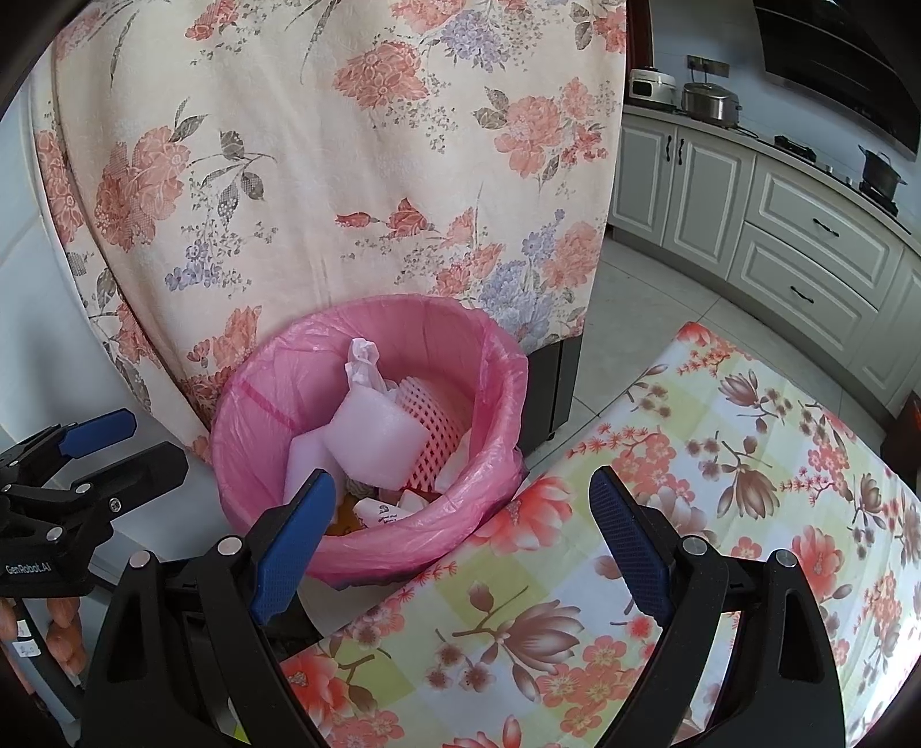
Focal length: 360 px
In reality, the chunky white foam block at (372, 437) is 83 mm wide.
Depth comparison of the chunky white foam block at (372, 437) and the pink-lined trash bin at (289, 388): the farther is the pink-lined trash bin.
